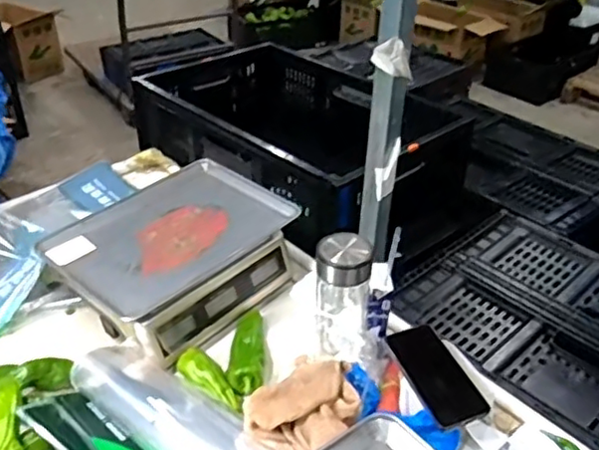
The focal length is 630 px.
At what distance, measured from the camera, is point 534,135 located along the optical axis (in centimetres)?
152.0

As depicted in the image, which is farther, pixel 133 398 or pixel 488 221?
pixel 488 221

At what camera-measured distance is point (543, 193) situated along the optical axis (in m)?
1.29

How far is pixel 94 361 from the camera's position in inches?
31.73

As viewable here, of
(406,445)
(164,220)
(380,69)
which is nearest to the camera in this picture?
(406,445)

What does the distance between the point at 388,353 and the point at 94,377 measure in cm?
37.6

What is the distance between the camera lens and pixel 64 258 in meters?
0.87

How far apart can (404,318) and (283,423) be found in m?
0.30

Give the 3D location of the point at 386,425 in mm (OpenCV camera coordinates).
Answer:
(90, 208, 654)

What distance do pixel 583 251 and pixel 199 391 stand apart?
2.332 feet

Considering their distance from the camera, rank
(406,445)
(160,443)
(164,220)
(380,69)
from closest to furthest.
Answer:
1. (406,445)
2. (160,443)
3. (380,69)
4. (164,220)

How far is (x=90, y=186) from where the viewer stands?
1.21 metres

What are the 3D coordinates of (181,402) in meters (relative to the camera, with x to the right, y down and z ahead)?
(-0.142, 0.214, 0.760)

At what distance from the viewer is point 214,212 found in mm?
975

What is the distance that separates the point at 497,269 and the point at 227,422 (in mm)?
553

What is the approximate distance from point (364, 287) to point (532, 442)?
27.0cm

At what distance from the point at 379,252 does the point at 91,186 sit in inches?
23.65

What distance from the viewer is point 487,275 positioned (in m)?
1.04

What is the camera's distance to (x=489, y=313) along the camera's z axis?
0.99 meters

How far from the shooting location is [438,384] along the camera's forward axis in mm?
752

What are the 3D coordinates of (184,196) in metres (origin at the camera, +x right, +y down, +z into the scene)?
(-0.182, -0.045, 1.001)

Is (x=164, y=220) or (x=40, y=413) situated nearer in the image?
(x=40, y=413)

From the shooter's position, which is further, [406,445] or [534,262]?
[534,262]
